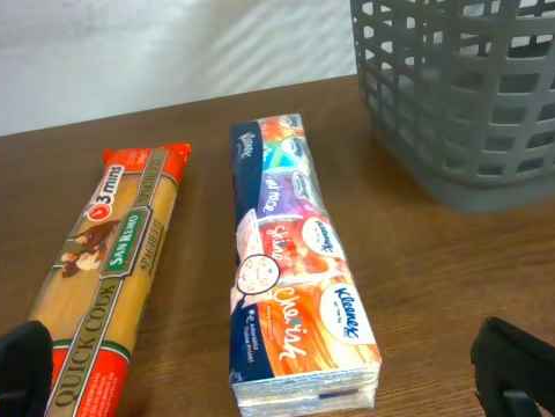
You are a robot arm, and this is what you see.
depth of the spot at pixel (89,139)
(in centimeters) 51.6
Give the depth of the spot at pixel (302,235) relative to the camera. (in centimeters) 23.7
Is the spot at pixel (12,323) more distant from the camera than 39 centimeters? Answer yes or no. no
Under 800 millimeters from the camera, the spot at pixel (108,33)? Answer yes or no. yes
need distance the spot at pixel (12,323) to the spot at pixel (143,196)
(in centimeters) 13.8
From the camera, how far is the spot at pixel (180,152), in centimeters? 40.1
